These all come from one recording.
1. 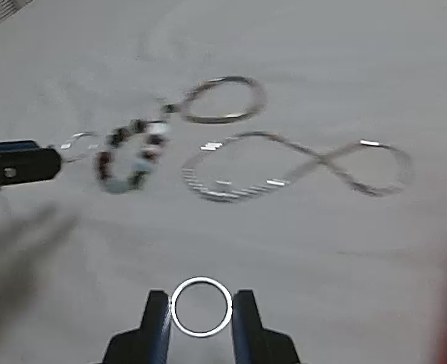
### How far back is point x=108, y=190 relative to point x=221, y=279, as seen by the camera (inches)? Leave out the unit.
2.6

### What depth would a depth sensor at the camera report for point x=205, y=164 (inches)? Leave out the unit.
10.8

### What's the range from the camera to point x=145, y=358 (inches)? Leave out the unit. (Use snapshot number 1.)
3.3

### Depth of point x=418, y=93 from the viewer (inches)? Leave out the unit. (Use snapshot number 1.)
11.6

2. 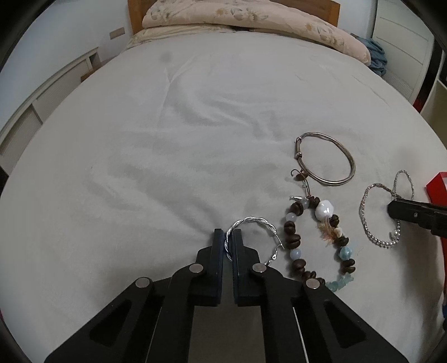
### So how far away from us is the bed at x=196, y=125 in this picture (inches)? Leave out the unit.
7.0

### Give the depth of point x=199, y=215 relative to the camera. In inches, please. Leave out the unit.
4.8

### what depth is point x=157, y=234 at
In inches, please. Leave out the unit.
4.5

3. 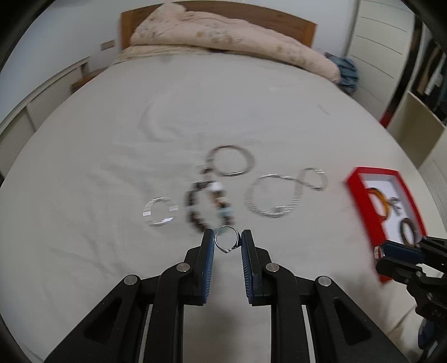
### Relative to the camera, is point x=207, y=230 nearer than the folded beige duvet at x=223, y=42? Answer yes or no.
yes

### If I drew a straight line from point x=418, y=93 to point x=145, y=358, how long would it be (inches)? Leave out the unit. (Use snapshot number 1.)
12.1

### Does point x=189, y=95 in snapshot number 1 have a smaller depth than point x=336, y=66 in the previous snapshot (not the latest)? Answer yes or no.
yes

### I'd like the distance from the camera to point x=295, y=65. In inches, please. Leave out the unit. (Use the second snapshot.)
12.7

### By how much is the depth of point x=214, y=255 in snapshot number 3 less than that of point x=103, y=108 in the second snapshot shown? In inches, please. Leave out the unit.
2.1

